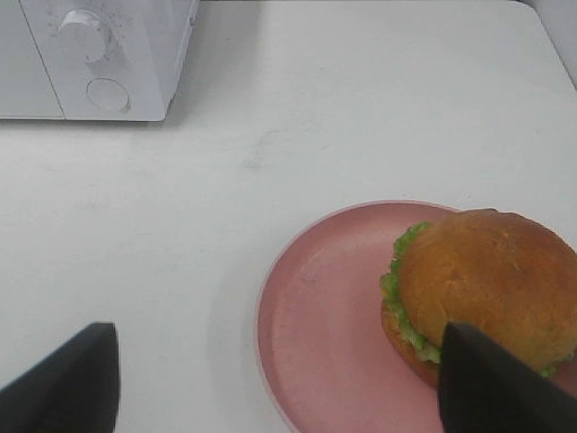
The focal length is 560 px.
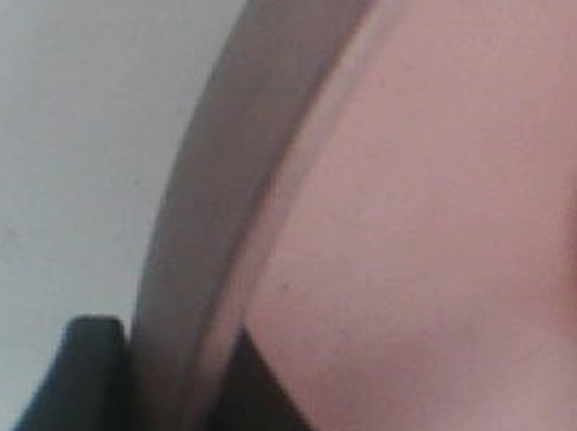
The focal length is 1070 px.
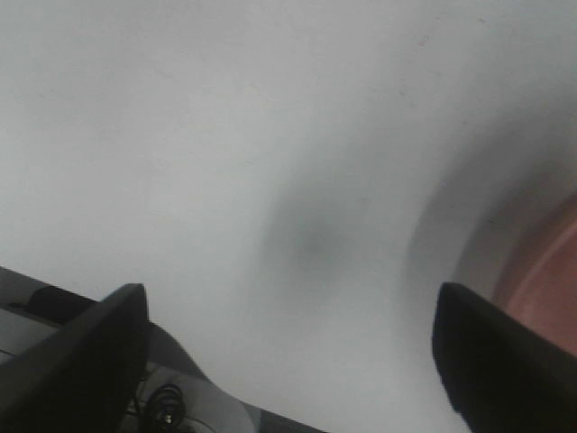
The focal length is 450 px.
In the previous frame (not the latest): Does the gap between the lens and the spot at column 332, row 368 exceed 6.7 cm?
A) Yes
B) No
A
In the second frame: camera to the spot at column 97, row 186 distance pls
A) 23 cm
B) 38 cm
A
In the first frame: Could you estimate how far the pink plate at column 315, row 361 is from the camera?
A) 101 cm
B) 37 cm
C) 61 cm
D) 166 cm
B
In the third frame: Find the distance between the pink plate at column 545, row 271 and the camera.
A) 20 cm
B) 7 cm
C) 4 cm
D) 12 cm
A
